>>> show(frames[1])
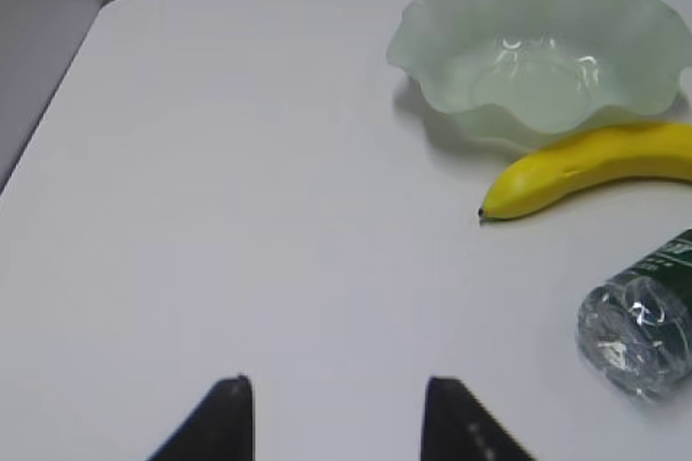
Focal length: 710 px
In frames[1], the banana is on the right.
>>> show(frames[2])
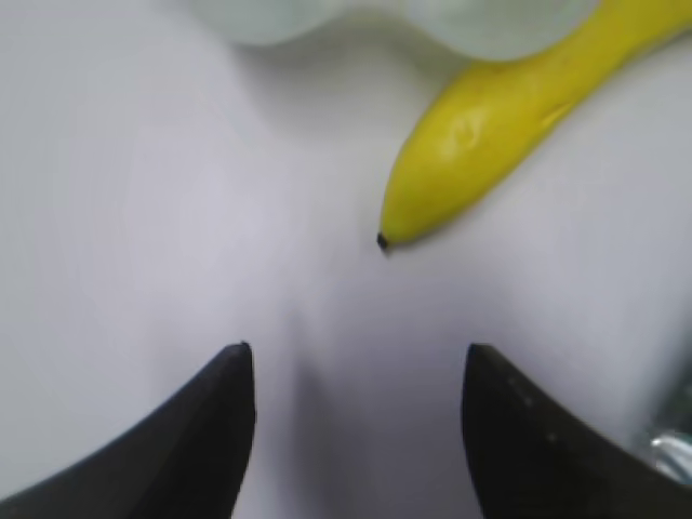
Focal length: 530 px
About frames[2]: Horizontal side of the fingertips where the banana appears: right
